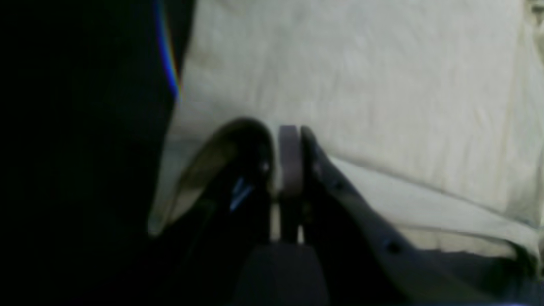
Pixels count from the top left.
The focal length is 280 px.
Which is the closer of the two, the spot at <496, 90> or the spot at <115, 109>? The spot at <115, 109> is closer.
Distance of the spot at <149, 1> from the lens in meters? About 0.136 m from the camera.
For this image, determine the depth of the spot at <374, 56>. Give it in meters. It's about 0.225 m away.
In terms of depth, which comes first from the camera: the spot at <455, 197> or the spot at <297, 24>? The spot at <297, 24> is nearer the lens.
how far between the spot at <115, 109> and the spot at <297, 24>
Give it in meters. Around 0.123 m.
From this vantage point, how far off is the spot at <184, 29> in meters? It's 0.146 m away.
